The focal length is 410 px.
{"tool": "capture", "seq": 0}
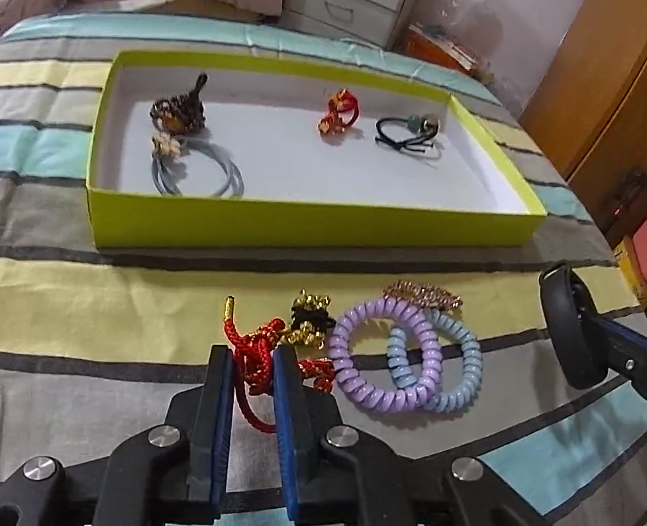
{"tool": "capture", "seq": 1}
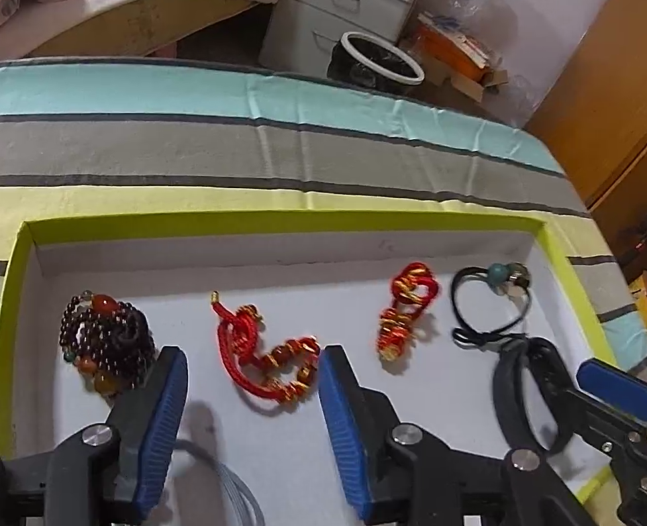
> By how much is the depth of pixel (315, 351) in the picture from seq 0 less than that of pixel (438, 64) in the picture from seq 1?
1070 millimeters
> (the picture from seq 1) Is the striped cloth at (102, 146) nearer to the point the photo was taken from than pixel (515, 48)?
Yep
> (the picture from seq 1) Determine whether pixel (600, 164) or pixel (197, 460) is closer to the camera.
Pixel (197, 460)
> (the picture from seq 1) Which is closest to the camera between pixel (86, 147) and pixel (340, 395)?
Pixel (340, 395)
